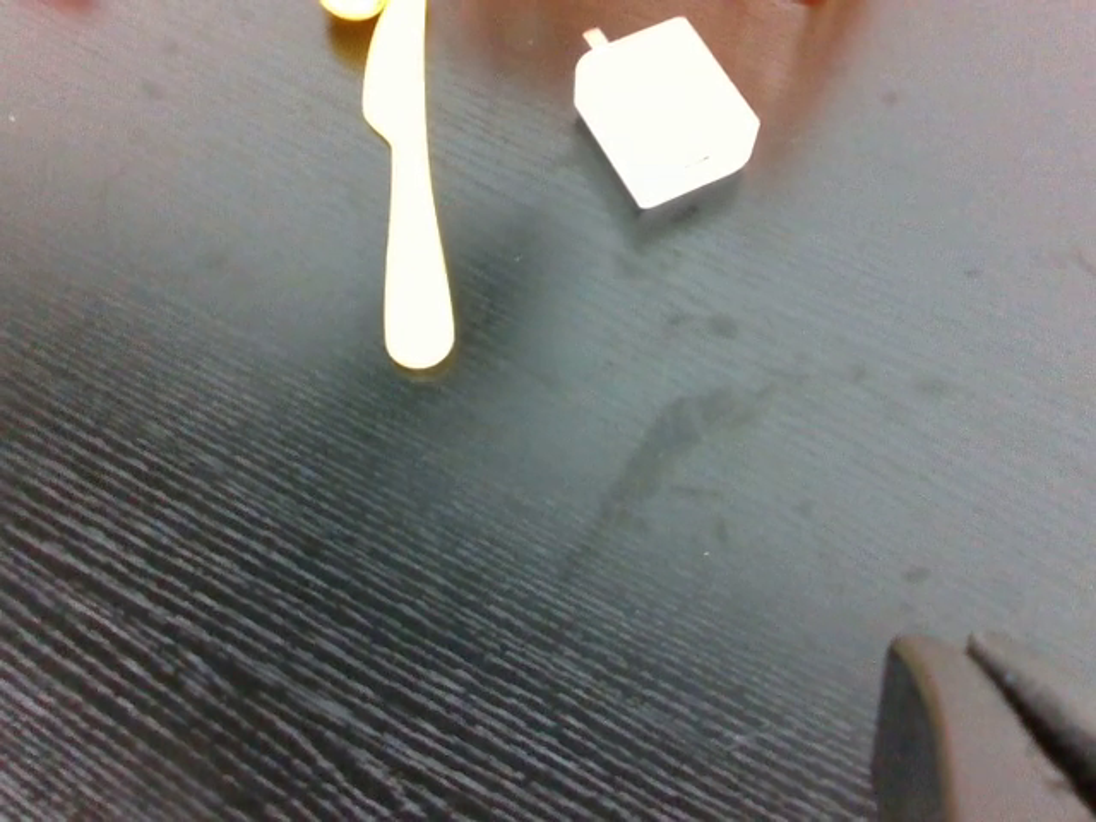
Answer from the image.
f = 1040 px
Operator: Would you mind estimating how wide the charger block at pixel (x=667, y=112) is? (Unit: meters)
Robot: 0.050 m.
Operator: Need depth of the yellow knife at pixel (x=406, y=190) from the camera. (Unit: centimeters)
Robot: 37.9 cm.
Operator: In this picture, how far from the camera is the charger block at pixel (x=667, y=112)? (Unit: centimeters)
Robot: 36.5 cm.
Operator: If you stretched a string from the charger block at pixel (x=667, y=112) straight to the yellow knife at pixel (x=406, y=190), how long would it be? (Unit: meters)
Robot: 0.097 m.
